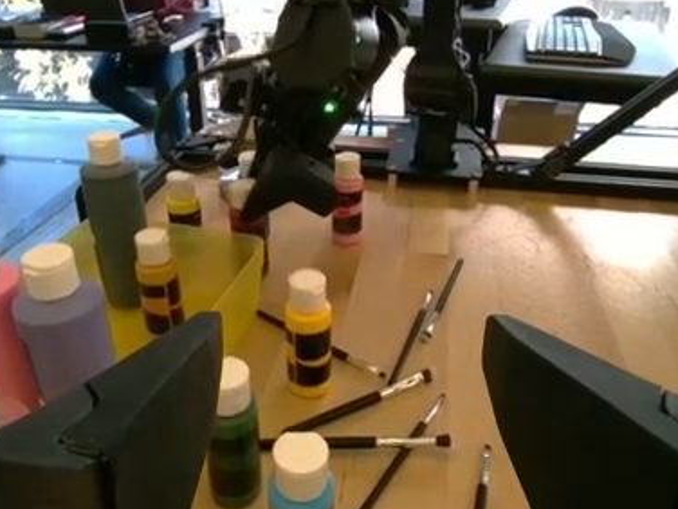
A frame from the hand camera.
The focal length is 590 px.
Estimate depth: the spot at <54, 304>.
12.2in.
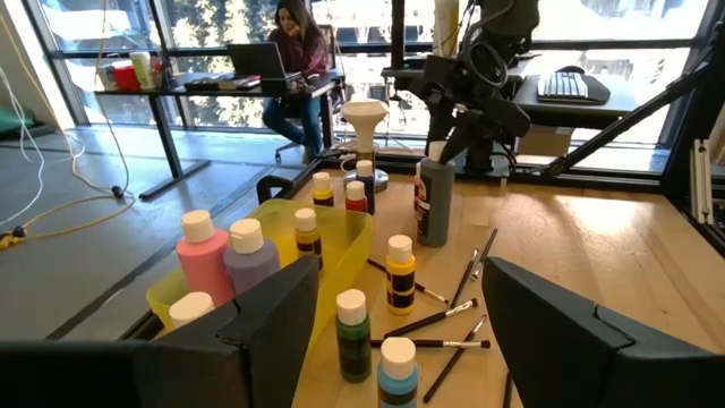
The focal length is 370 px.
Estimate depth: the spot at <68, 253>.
82.4in.
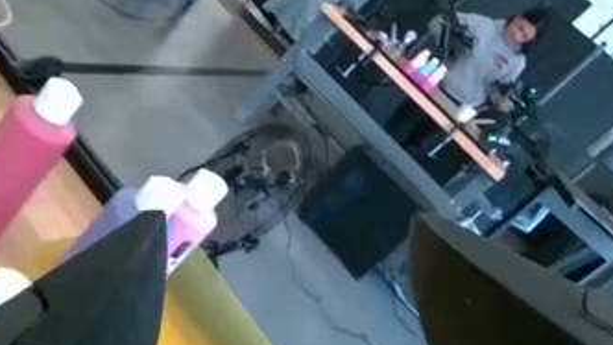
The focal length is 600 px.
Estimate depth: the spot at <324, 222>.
118.6in.
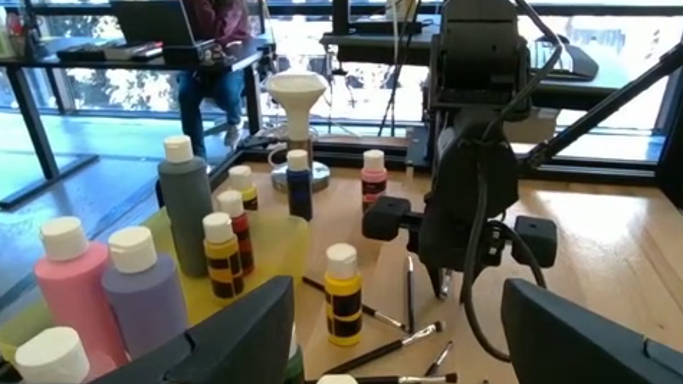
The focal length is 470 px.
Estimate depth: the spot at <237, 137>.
115.9in.
